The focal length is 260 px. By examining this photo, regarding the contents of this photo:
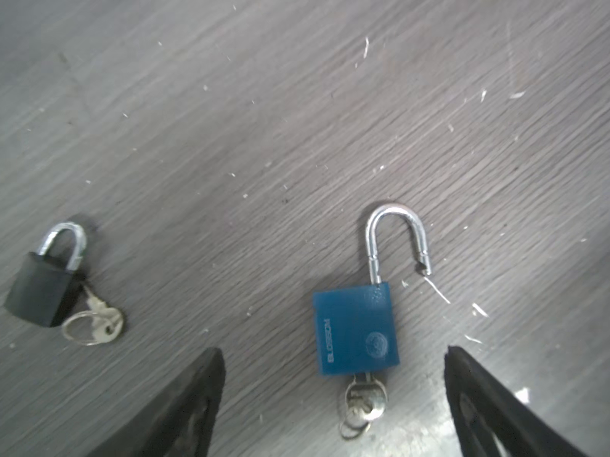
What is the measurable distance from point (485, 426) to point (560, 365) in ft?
0.253

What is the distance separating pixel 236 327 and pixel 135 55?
0.586 ft

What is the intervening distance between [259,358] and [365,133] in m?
0.128

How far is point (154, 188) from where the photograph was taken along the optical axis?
16.2 centimetres

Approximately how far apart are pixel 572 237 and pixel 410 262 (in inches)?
3.18

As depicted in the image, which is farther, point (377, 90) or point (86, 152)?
point (86, 152)

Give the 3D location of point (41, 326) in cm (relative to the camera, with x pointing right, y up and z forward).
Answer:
(-13.6, -4.7, 15.1)

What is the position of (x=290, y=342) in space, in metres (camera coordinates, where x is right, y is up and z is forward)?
(-0.006, -0.055, 0.135)

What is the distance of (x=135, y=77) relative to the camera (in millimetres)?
176

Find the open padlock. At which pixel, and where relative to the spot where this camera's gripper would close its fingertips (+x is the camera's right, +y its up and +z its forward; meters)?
(353, 330), offset (0.013, 0.004, 0.021)

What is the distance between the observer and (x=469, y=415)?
0.260ft

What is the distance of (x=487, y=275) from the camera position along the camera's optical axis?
120mm

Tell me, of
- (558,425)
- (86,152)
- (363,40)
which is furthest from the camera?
(86,152)

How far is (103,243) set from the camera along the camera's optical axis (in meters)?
0.164

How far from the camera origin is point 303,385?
132mm

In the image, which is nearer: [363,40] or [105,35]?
[363,40]

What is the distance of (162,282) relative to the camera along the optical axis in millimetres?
153

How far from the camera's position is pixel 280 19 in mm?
163
